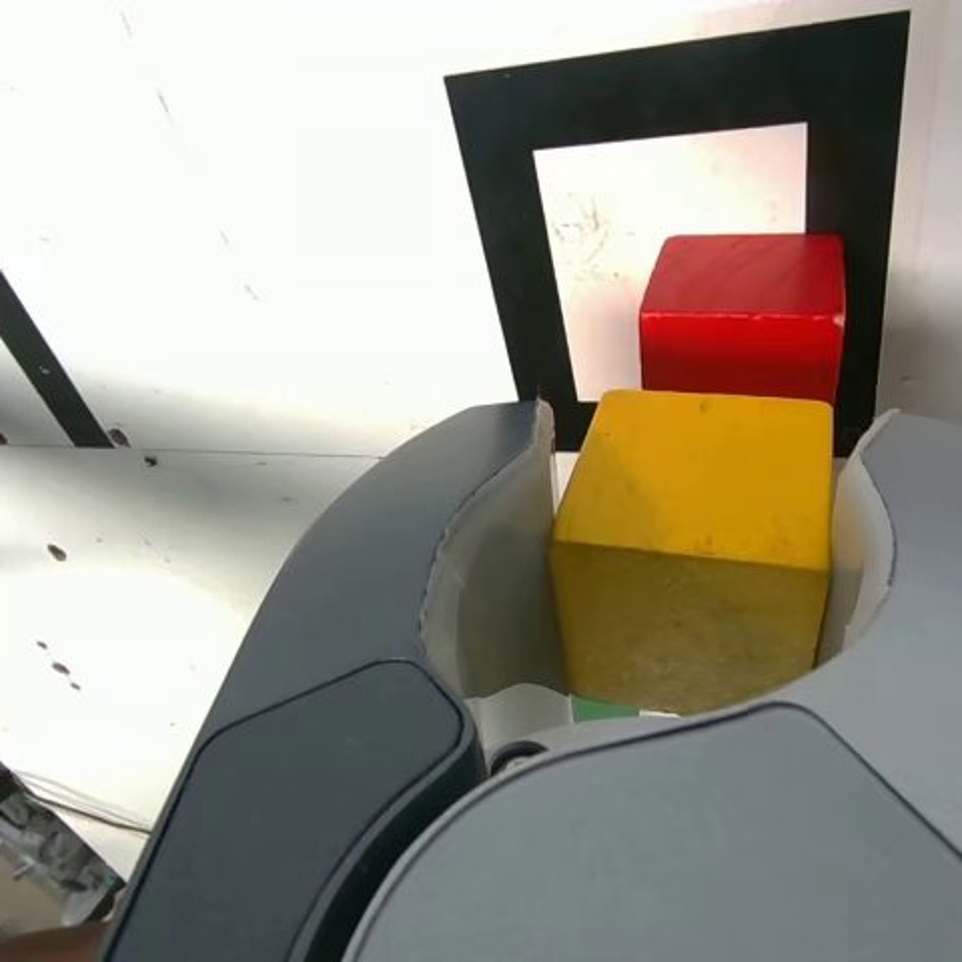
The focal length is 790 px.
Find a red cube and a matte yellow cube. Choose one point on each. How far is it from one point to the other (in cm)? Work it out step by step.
Red cube: pixel (744, 309), depth ≈ 15.5 cm
Matte yellow cube: pixel (690, 536), depth ≈ 11.3 cm
Difference in the image plane ≈ 4.6 cm
Depth difference = 15.5 - 11.3 = 4.2 cm
Distance = √(difference in the image plane² + depth difference²) = √(4.6² + 4.2²) = 6.2 cm
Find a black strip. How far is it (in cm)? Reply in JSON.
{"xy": [77, 421], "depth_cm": 29.3}
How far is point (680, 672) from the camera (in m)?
0.12
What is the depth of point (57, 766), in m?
0.54
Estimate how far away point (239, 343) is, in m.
0.25
